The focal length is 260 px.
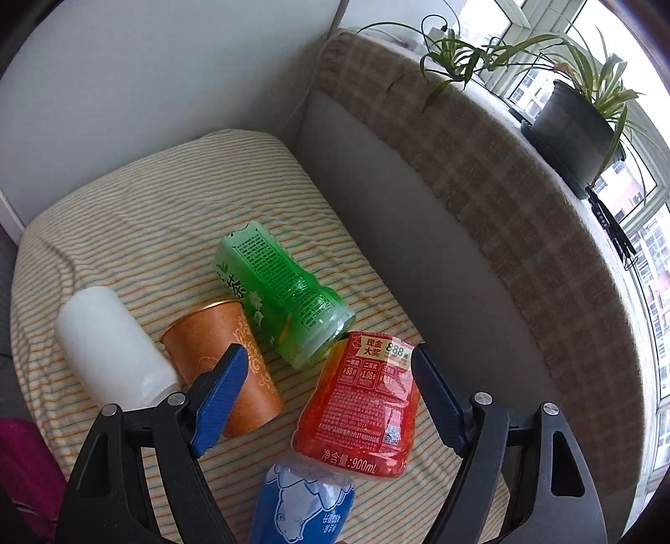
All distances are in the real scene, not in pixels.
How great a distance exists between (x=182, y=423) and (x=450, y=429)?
0.282ft

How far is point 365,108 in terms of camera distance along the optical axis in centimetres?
31.9

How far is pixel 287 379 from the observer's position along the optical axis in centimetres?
20.4

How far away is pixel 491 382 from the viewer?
0.30 meters

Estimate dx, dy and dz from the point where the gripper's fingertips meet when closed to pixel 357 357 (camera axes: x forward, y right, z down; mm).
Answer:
(33, 16, 15)

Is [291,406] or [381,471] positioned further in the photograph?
[291,406]

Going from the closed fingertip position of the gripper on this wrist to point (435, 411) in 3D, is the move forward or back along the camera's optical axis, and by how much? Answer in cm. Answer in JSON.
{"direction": "back", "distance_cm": 4.8}

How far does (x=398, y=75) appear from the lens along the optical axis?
0.25 meters

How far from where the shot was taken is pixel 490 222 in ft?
0.81

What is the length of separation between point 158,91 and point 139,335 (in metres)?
0.36

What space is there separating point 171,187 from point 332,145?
0.28 metres

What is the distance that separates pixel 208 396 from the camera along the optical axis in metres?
0.07

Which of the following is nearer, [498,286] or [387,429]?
[387,429]

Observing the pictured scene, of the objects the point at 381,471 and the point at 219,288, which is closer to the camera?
the point at 381,471

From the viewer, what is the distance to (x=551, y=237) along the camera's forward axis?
0.19 metres

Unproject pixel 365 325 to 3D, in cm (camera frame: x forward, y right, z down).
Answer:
(24.9, 3.4, 4.7)

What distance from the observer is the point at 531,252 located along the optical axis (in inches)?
8.53

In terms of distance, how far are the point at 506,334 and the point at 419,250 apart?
16.8cm

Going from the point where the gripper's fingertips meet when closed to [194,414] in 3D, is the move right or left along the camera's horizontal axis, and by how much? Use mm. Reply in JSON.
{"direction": "left", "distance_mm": 44}

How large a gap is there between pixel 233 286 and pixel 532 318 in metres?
0.32

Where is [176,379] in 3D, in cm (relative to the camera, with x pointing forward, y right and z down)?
(13.6, -9.9, 6.5)

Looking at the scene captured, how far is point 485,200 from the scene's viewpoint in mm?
243

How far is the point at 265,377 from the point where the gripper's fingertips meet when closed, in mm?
60

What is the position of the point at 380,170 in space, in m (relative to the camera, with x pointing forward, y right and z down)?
(0.349, 0.073, -0.156)

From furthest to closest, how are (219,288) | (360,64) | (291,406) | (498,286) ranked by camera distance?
1. (360,64)
2. (498,286)
3. (219,288)
4. (291,406)

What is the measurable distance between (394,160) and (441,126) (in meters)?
0.09

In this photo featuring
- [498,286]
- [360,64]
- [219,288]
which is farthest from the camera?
[360,64]
